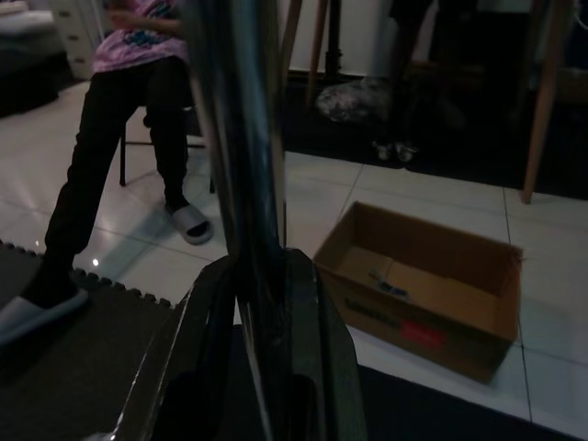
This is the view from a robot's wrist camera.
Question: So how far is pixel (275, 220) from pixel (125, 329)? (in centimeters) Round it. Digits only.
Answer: 93

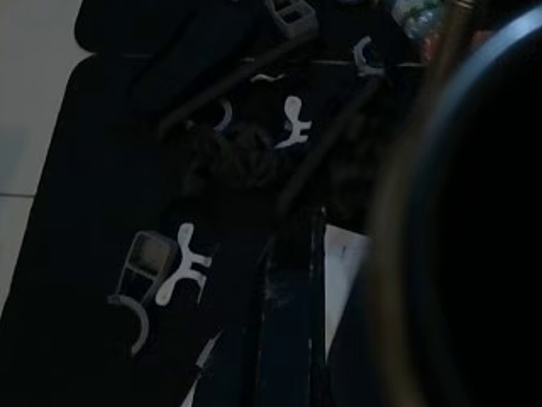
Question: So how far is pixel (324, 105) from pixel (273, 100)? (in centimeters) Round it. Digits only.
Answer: 6

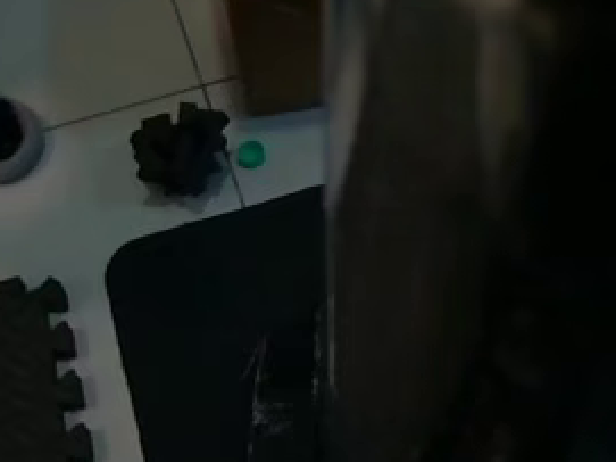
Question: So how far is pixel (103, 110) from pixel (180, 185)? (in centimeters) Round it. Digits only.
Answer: 16

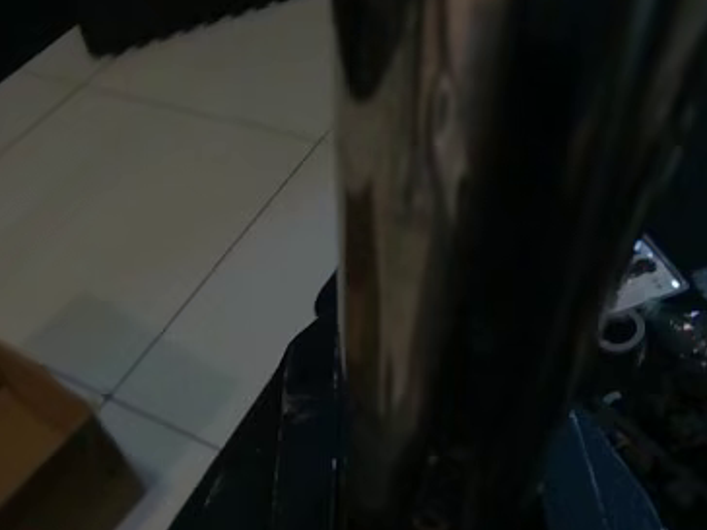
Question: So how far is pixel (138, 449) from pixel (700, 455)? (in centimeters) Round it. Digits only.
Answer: 60

